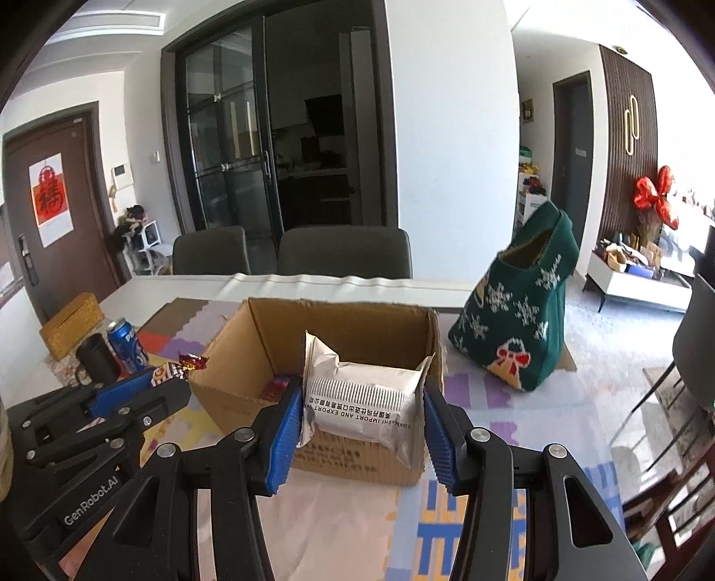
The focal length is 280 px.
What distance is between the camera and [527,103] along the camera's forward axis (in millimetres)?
2546

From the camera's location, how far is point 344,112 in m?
1.30

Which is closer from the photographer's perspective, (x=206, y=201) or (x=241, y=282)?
(x=241, y=282)

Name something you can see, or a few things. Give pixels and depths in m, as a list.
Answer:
- silver packet (364,402): 0.096 m

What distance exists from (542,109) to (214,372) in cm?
408.7

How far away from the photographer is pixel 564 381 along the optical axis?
35.2 centimetres

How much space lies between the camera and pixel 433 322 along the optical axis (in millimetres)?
282

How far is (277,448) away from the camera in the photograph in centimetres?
7.1

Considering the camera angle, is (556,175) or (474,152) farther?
(556,175)

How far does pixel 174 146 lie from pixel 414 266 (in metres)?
1.85

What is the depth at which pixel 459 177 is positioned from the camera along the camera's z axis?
3.810 feet

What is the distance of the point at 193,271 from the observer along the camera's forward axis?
900 millimetres

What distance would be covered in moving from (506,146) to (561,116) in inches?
94.97

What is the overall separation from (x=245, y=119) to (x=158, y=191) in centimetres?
89.3

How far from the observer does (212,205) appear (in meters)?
1.67

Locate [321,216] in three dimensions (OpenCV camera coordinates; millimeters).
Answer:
(-527, -1191, 3452)

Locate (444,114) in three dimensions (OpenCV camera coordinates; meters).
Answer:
(0.382, -0.896, 1.003)

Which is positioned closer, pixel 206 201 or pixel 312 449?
pixel 312 449
